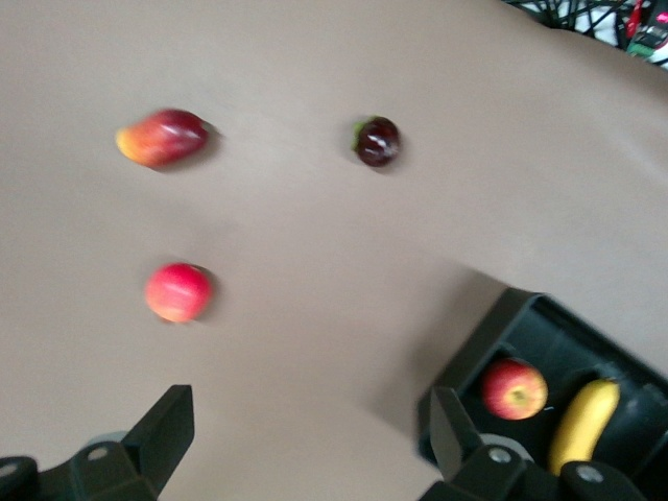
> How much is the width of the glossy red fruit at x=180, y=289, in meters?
0.079 m wide.
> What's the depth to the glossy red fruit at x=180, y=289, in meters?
About 0.520 m.
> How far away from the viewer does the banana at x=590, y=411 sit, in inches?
About 20.4 in.
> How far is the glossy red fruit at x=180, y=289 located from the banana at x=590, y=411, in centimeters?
Roughly 55.3 cm.
